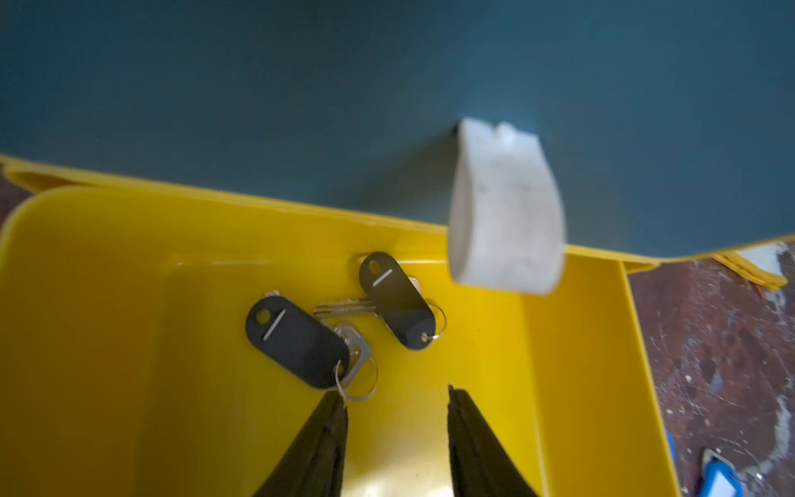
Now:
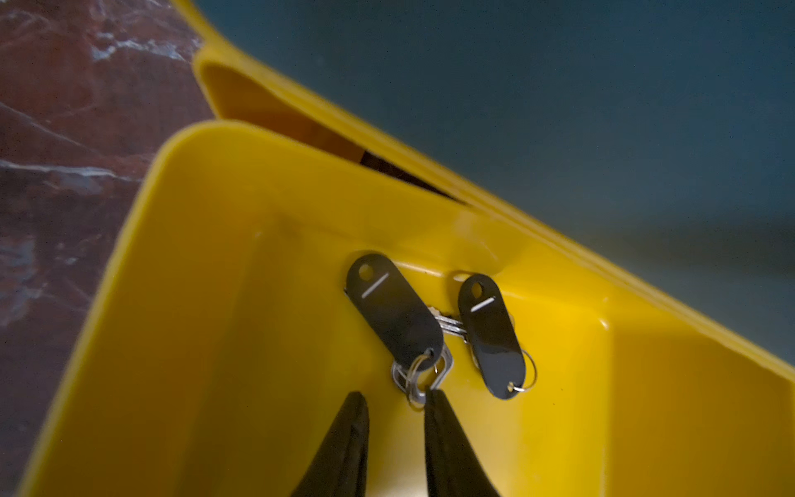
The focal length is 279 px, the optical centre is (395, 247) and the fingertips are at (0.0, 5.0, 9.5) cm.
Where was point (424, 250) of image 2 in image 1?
[323, 247]
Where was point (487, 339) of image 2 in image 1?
[395, 307]
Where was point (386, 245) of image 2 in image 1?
[287, 252]
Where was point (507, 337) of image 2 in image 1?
[412, 299]
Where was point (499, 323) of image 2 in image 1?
[401, 290]
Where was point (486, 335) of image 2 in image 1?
[393, 303]
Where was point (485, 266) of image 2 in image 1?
[380, 243]
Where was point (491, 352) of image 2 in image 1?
[401, 315]
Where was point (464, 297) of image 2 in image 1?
[364, 276]
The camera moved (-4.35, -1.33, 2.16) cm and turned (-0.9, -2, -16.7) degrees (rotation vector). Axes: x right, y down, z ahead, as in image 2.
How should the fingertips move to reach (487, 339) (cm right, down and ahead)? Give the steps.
In image 1: (395, 307)
Lens distortion: small
With the camera's turn undone = (395, 307) rotated by (0.9, 2, 16.7) degrees = (388, 301)
Shift in x = 388 - 487 = -99 px
Pixels from centre = 388 - 395 = -7 px
Depth = (focal length · move right - pixels from centre · move ahead) / shift = (279 · (-4.35) - (-7) · 2.16) / (-99) = (-1213.65 - (-15.12)) / (-99) = -1198.53 / (-99) = 12.1 cm
Right of the camera ≈ 4.0 cm
Down from the camera ≈ 3.7 cm
From the fingertips = (right, down, depth) - fingertips = (4.0, 3.7, 12.1) - (0.0, 5.0, 9.5) = (4.0, -1.3, 2.6) cm
Between the fingers? no
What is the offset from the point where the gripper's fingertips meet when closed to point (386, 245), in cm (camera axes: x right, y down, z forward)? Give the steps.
In image 1: (287, 252)
Lens distortion: small
With the camera's turn undone = (287, 252) rotated by (0.9, 2, 16.7) degrees = (302, 218)
Shift in x = 302 - 386 = -84 px
Pixels from centre = 302 - 395 = -93 px
Depth = (focal length · move right - pixels from centre · move ahead) / shift = (279 · (-4.35) - (-93) · 2.16) / (-84) = (-1213.65 - (-200.88)) / (-84) = -1012.77 / (-84) = 12.1 cm
Right of the camera = (x - centre x) · depth / focal length = (386 - 395) · 12.1 / 279 = -0.4 cm
Down from the camera = (y - centre y) · depth / focal length = (245 - 247) · 12.1 / 279 = -0.1 cm
From the fingertips = (right, down, depth) - fingertips = (-0.4, -0.1, 12.1) - (0.0, 5.0, 9.5) = (-0.4, -5.1, 2.6) cm
Between the fingers? no
